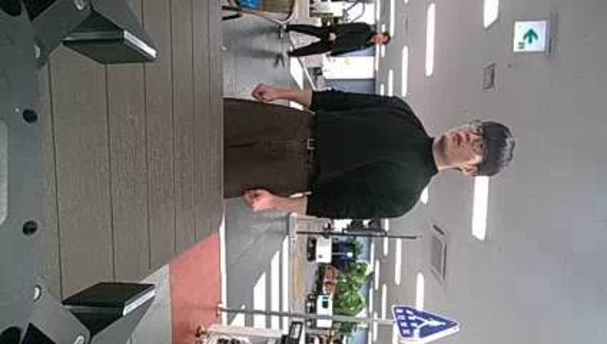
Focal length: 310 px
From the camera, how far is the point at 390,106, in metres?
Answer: Close to 1.185 m.
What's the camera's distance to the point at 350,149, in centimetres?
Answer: The depth is 110.2 cm.
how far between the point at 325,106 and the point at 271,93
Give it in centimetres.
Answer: That's roughly 24.0 cm.
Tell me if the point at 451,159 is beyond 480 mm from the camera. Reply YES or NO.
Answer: YES
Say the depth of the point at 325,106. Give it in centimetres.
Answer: The depth is 124.4 cm.
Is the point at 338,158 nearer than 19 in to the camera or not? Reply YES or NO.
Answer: NO
